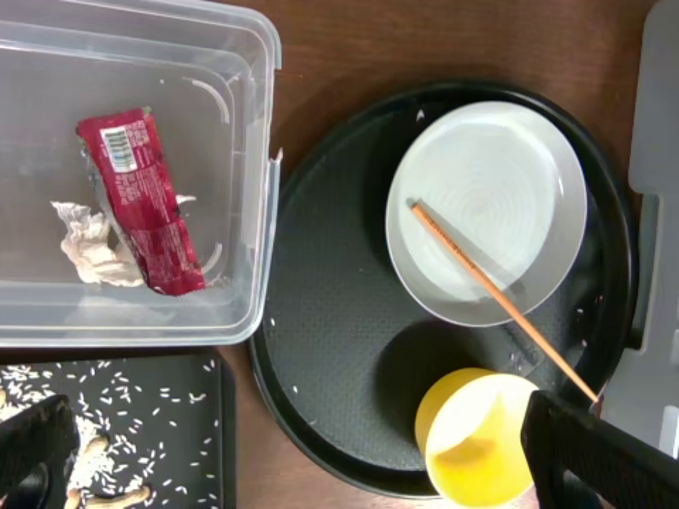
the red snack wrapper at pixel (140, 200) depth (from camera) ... 30.4 cm
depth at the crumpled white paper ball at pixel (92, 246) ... 30.3 cm
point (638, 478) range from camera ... 6.8 cm
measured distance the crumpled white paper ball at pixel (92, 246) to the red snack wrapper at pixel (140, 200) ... 4.7 cm
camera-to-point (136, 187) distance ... 30.5 cm
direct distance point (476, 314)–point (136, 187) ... 29.7 cm
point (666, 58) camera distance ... 42.4 cm
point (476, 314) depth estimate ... 41.4 cm
